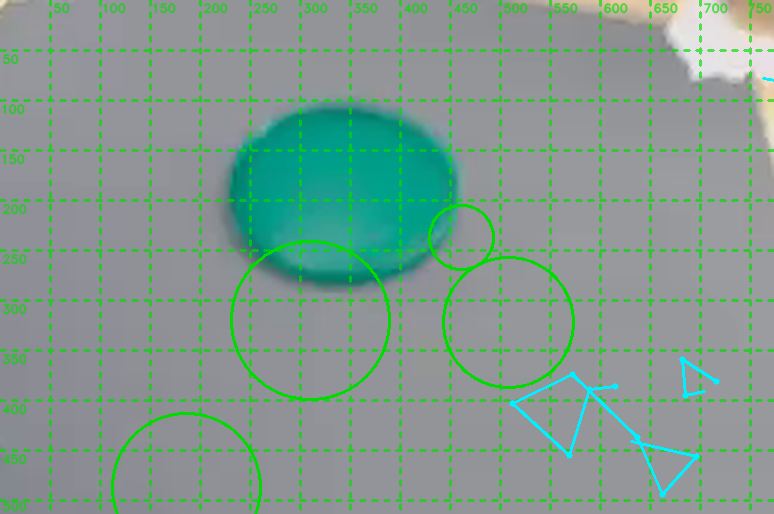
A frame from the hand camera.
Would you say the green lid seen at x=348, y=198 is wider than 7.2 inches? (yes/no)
No
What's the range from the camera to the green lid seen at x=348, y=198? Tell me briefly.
Depth: 12.3 inches.
